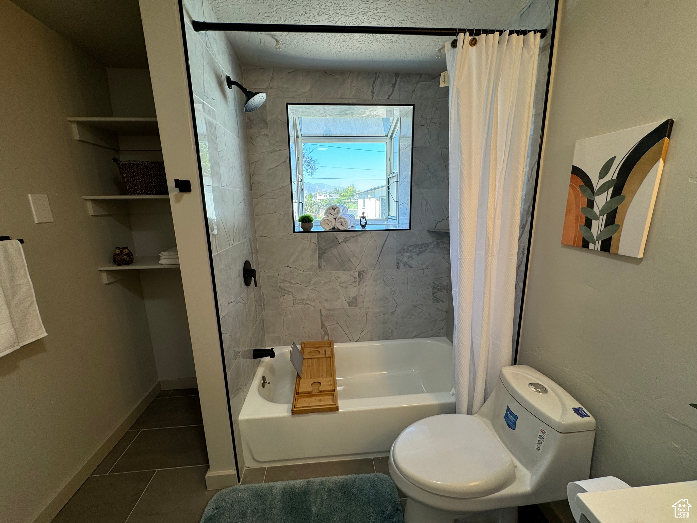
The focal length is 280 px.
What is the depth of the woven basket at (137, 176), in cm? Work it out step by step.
Endpoints: (113, 158), (167, 194)
Physical size ≈ 37.0 cm
Size in pixels = √((167 − 113)² + (194 − 158)²) = 65 px
Depth = focal length × physical size ÷ size in pixels = 280 × 37.0 ÷ 65 = 159.4 cm
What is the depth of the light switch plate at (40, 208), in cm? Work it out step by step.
Endpoints: (37, 194), (44, 222)
Physical size ≈ 13.7 cm
Size in pixels = √((44 − 37)² + (222 − 194)²) = 29 px
Depth = focal length × physical size ÷ size in pixels = 280 × 13.7 ÷ 29 = 132.3 cm
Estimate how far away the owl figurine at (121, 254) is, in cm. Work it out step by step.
Endpoints: (112, 256), (133, 256)
Physical size ≈ 12.9 cm
Size in pixels = 133 − 112 = 21 px
Depth = focal length × physical size ÷ size in pixels = 280 × 12.9 ÷ 21 = 172.0 cm
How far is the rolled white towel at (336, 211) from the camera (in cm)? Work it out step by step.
Endpoints: (324, 211), (348, 211)
Physical size ≈ 18.4 cm
Size in pixels = 348 − 324 = 24 px
Depth = focal length × physical size ÷ size in pixels = 280 × 18.4 ÷ 24 = 214.7 cm
